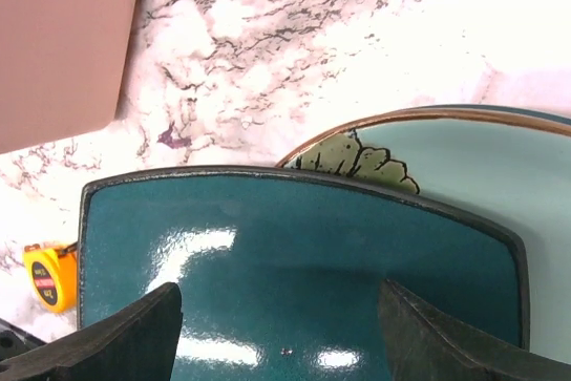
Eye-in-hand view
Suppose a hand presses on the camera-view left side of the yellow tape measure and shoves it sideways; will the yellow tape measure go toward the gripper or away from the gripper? toward the gripper
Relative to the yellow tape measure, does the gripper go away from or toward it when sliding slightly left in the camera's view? toward
